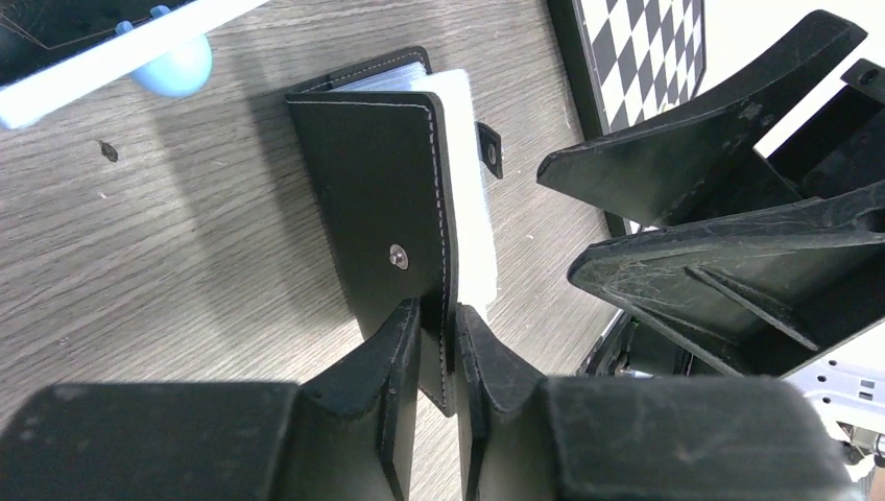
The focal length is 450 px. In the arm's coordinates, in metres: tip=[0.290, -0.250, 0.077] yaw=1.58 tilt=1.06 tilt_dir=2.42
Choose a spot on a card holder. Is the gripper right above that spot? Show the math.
Card holder: pixel (369, 133)
Spot straight below the gripper: (364, 290)
Error right in the image ≈ -0.018 m
Error up in the image ≈ 0.055 m
Image right, in the arm's axes = (cos(yaw), sin(yaw)) = (cos(1.58), sin(1.58)) = (-0.009, 1.000)
Image up, in the arm's axes = (-sin(yaw), cos(yaw)) = (-1.000, -0.009)
Move = error right × image right + error up × image up = -0.018 × (-0.009, 1.000) + 0.055 × (-1.000, -0.009) = (-0.055, -0.018) m
Target = tip + move = (0.290, -0.250) + (-0.055, -0.018) = (0.235, -0.268) m
Distance to move = √((-0.055)² + (-0.018)²) = 0.058 m
Lined up (within 0.02 m)? 0.058 ≥ 0.02, so no
